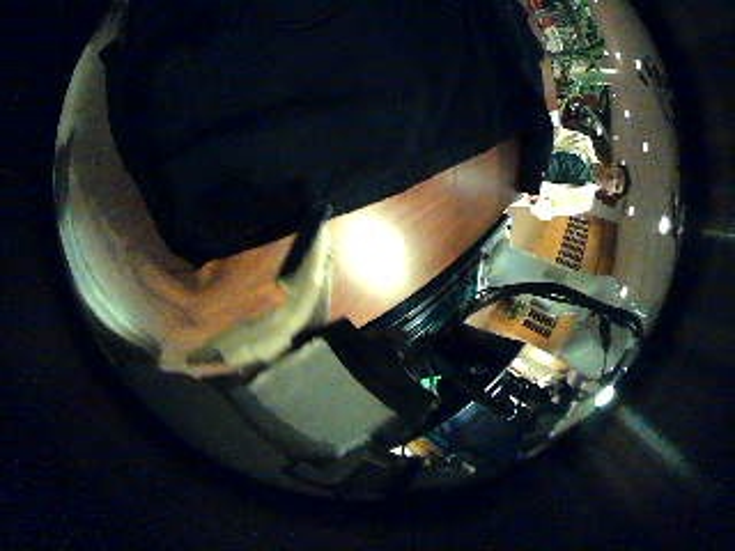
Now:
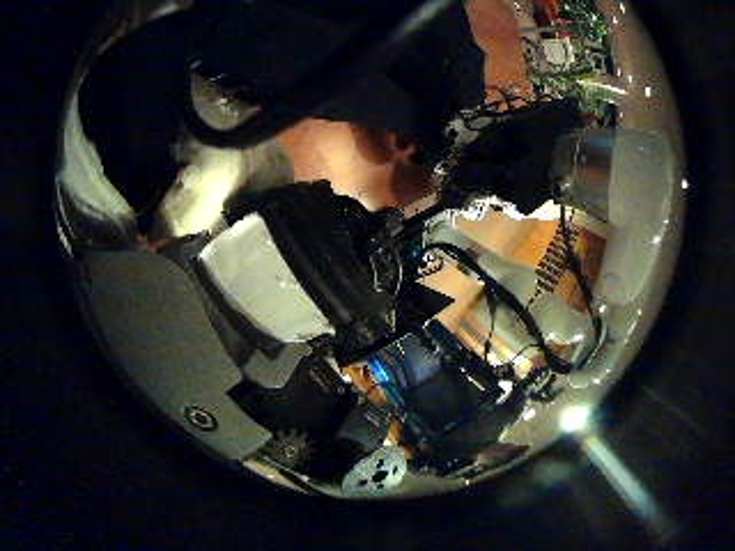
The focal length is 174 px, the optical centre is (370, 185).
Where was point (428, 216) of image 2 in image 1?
[487, 238]
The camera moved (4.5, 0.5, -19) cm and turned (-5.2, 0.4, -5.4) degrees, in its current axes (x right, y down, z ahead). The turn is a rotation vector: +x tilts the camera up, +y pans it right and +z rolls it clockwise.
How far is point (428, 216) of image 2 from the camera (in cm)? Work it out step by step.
Same point in image 1: (487, 238)
Lens distortion: too large to triangulate
Depth by eye ≈ 49.0 cm
